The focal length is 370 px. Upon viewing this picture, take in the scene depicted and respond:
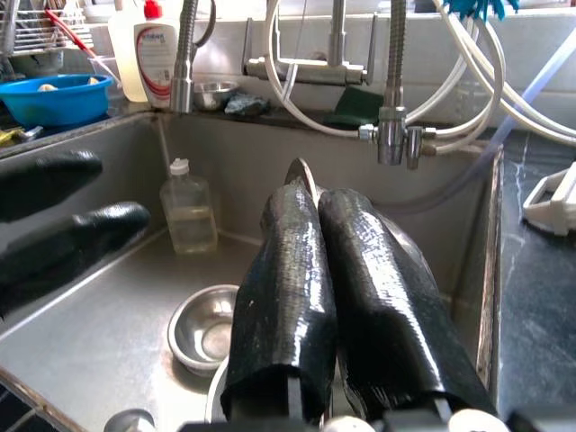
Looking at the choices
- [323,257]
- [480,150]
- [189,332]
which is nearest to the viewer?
[323,257]

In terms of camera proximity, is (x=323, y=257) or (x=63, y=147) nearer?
(x=323, y=257)

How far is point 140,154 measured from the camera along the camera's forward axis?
2.006 ft

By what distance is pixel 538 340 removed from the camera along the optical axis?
0.512ft

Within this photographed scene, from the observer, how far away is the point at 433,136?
0.318 meters

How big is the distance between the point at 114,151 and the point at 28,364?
1.030 ft

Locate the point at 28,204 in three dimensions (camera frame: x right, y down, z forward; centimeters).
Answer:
(-13.4, -0.3, 18.6)

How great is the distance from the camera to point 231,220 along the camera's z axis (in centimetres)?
64.7

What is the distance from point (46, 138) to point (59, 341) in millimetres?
273

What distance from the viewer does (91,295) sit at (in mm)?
549

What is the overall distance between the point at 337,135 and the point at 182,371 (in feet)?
1.122

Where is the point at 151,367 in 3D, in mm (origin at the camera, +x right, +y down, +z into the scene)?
(-164, 189, 435)

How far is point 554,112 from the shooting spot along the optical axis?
0.364 meters

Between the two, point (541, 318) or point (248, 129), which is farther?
point (248, 129)

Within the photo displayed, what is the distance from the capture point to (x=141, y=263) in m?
0.611

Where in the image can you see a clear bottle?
[188, 211]

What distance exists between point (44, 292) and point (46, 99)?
0.451 m

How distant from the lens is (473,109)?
1.317 ft
